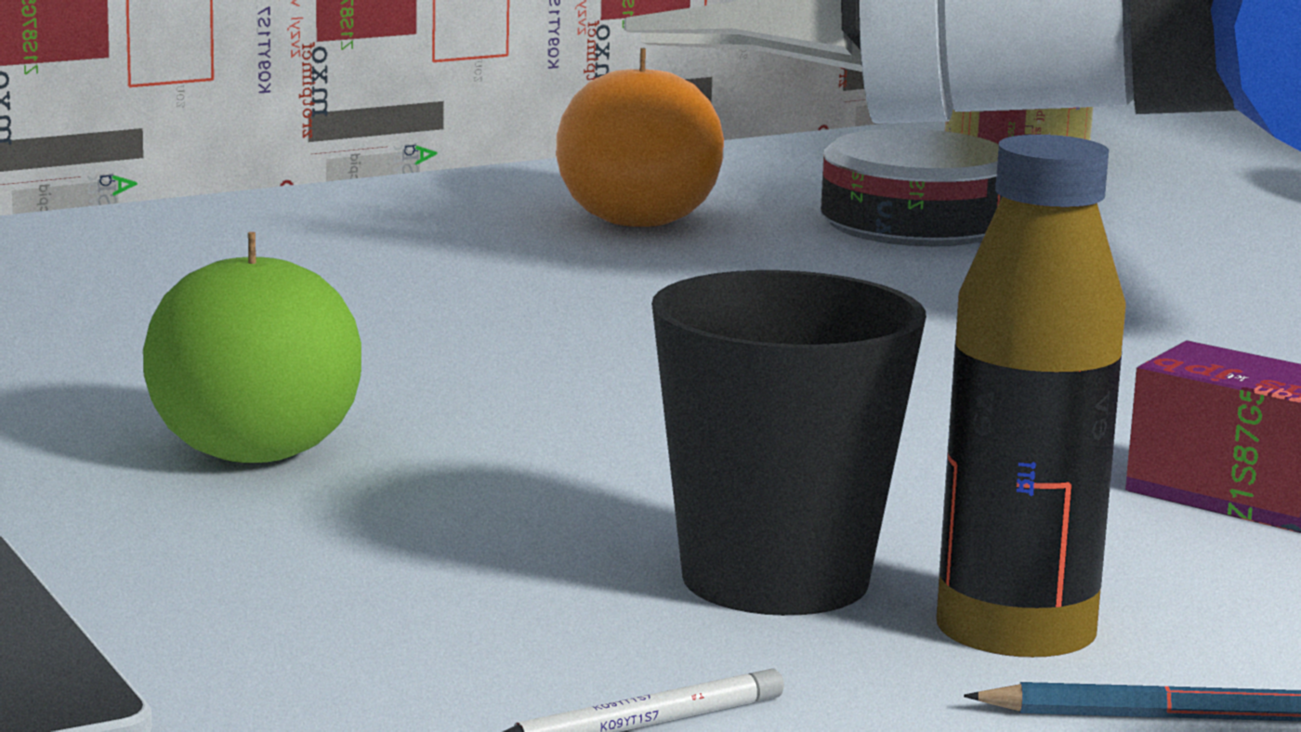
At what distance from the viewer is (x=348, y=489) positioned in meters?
0.887

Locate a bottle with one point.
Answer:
[1033, 410]

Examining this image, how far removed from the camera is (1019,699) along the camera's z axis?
2.412 feet

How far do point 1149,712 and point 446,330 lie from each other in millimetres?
400

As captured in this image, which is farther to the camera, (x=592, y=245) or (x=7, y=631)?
(x=592, y=245)

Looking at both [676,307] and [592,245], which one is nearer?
[676,307]

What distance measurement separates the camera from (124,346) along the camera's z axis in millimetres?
1025

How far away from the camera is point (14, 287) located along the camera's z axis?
43.10 inches

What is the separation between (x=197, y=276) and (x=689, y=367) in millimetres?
197

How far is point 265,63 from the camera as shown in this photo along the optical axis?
1.510 metres

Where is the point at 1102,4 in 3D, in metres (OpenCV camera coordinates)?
(0.164, -0.131, 1.000)

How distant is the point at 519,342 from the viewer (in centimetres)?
104.6

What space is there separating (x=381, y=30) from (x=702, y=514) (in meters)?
0.797

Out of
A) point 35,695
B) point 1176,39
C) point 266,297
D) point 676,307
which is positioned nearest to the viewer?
point 35,695

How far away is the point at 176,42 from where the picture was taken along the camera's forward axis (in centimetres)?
148.0

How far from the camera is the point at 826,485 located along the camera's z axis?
782 mm

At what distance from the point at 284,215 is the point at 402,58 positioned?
35.5 centimetres

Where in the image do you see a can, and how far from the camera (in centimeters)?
(911,187), 118.9 centimeters

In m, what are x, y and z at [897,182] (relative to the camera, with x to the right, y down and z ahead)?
(0.107, -0.079, 1.190)
